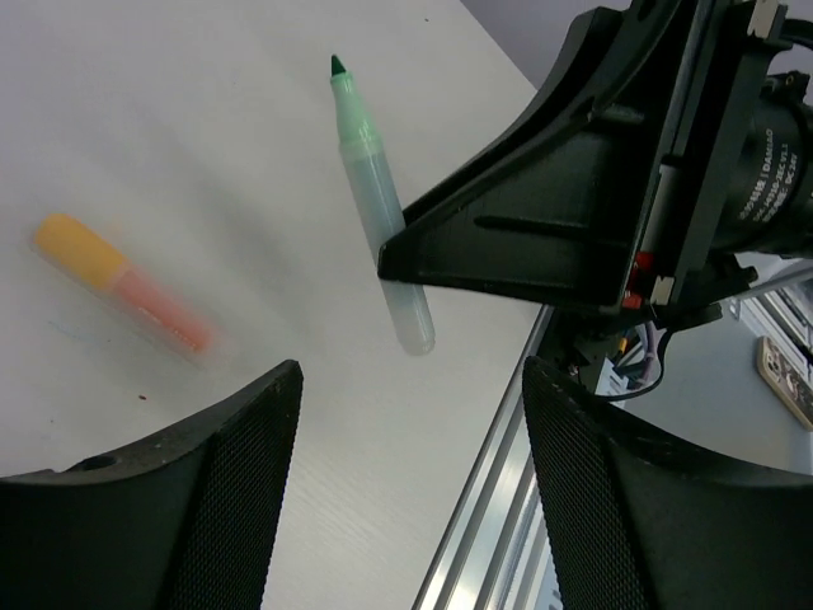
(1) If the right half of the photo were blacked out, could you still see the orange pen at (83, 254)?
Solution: yes
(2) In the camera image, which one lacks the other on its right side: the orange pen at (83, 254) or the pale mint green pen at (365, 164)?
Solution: the pale mint green pen
